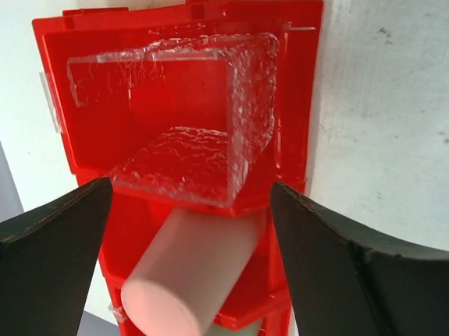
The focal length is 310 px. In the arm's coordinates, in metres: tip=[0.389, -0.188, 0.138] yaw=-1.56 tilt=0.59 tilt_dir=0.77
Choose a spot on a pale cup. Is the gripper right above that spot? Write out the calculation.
Pale cup: pixel (186, 274)
Where the gripper would land: (260, 111)
Offset right in the image ≈ -0.007 m
Offset up in the image ≈ -0.067 m
Image right, in the arm's axes = (cos(yaw), sin(yaw)) = (cos(-1.56), sin(-1.56)) = (0.011, -1.000)
Image up, in the arm's axes = (-sin(yaw), cos(yaw)) = (1.000, 0.011)
Move = offset right * image right + offset up * image up = -0.007 * (0.011, -1.000) + (-0.067) * (1.000, 0.011) = (-0.067, 0.006) m
Goal = tip + move = (0.389, -0.188) + (-0.067, 0.006) = (0.322, -0.182) m
Distance to move = sqrt((-0.067)^2 + 0.006^2) = 0.067 m
Lined up (within 0.02 m)? 0.067 >= 0.02, so no
